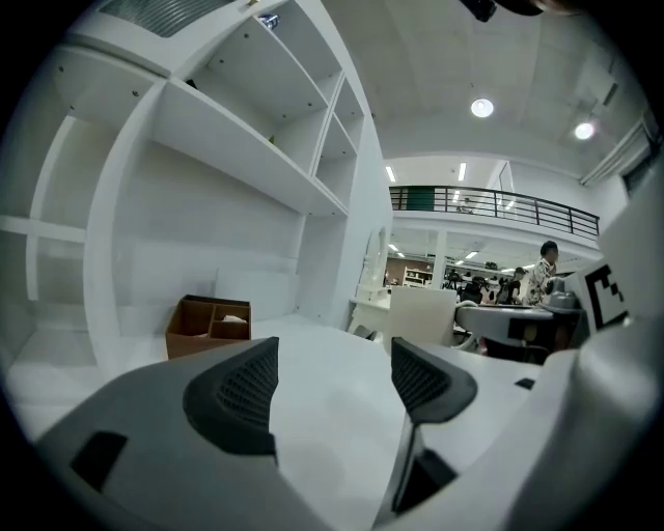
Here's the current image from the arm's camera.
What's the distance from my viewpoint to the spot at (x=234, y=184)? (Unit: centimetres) Approximately 45 cm.
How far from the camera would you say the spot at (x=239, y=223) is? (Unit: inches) About 20 in.
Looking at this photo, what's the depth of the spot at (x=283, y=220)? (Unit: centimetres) Estimated at 68 cm.
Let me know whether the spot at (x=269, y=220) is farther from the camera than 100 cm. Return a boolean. false
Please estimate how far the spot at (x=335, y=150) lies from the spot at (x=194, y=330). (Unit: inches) About 35 in, straight-line.
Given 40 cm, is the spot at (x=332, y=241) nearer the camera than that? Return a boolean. false
